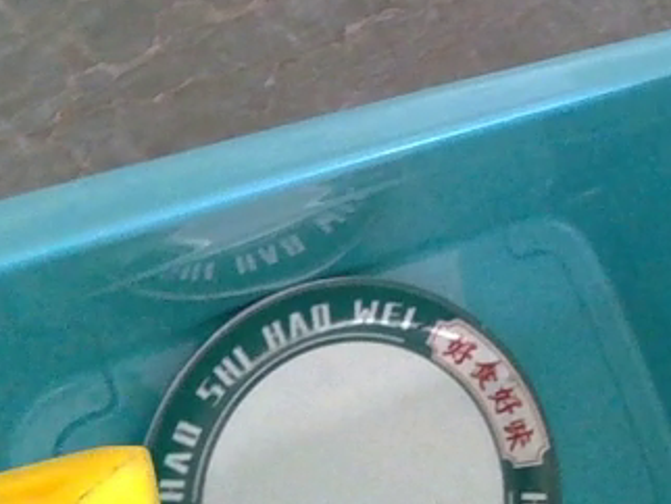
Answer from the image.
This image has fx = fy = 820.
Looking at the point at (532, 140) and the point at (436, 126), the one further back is the point at (532, 140).
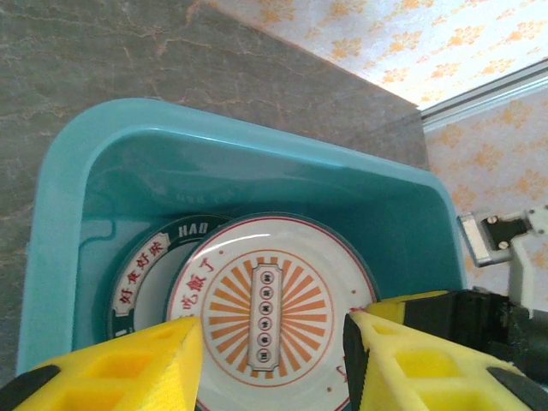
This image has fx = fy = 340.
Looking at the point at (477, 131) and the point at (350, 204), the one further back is the point at (477, 131).
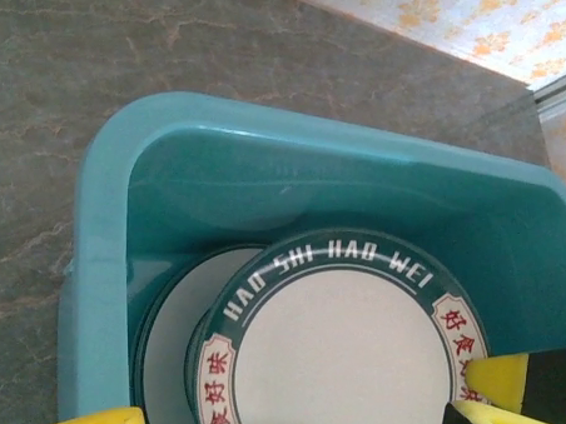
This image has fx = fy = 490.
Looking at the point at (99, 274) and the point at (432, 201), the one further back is the point at (432, 201).
